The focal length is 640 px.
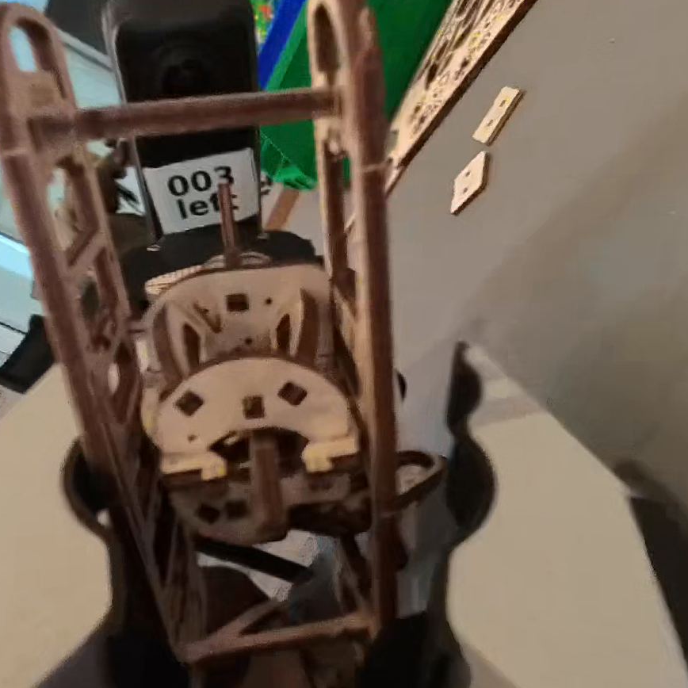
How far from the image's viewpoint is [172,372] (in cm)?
11.1

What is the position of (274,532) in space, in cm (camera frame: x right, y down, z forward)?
(-1.2, 3.3, 10.6)

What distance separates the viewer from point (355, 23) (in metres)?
0.085

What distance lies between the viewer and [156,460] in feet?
0.364

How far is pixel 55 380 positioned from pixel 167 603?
0.149 ft

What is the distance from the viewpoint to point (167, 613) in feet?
0.358

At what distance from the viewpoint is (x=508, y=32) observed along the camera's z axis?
0.422m

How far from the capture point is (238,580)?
22.3cm

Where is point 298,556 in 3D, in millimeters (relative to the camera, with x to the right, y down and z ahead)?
(-28, 124, 355)

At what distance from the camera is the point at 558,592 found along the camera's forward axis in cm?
7.6

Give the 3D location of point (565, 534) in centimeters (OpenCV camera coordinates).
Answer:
(2.8, 2.6, 8.4)

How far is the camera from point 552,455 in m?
0.099

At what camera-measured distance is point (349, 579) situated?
0.131m
